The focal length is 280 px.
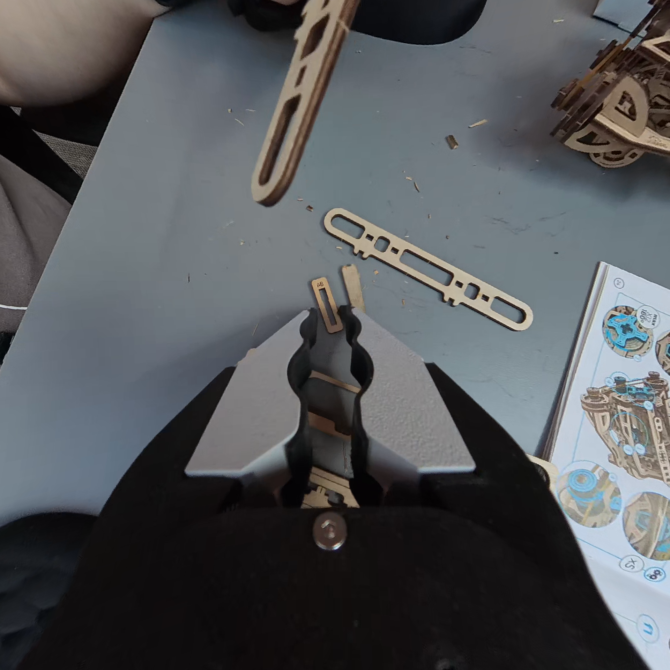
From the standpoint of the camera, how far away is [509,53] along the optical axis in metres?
0.190

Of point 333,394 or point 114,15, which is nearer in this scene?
point 333,394

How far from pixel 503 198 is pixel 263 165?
0.163m

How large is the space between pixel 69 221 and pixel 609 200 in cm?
32.2

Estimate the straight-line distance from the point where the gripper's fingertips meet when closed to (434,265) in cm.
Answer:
6.5

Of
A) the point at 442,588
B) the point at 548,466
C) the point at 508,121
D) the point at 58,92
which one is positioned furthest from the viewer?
the point at 58,92

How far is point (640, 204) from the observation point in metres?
0.173

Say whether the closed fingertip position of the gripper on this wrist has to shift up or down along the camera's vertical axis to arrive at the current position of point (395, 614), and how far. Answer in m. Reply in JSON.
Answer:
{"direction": "down", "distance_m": 0.054}

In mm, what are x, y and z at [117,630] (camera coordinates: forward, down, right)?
(40, 42, -31)

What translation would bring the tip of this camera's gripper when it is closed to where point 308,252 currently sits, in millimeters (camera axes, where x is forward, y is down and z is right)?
(9, -35, -14)

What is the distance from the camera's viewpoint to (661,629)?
0.419ft

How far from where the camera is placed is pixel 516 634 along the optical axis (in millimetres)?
39

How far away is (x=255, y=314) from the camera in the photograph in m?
0.156

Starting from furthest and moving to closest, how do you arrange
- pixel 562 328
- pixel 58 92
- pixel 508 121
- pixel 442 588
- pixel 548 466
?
pixel 58 92
pixel 508 121
pixel 562 328
pixel 548 466
pixel 442 588

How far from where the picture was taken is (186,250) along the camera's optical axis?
6.33 inches

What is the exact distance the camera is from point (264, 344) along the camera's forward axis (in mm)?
106

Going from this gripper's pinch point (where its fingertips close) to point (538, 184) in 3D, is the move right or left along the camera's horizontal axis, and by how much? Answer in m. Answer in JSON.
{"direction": "right", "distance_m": 0.127}

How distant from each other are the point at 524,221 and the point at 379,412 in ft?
0.536

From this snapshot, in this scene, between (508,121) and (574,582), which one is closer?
(574,582)

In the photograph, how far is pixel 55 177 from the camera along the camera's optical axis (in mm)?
397

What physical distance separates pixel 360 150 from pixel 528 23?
156mm

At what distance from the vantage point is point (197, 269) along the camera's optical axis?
159mm

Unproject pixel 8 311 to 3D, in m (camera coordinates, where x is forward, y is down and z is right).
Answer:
(0.179, -0.015, -0.208)

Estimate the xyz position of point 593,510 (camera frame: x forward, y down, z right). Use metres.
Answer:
(0.136, 0.085, 0.125)

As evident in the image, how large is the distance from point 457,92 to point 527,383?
189 mm

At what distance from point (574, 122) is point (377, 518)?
20.1 cm
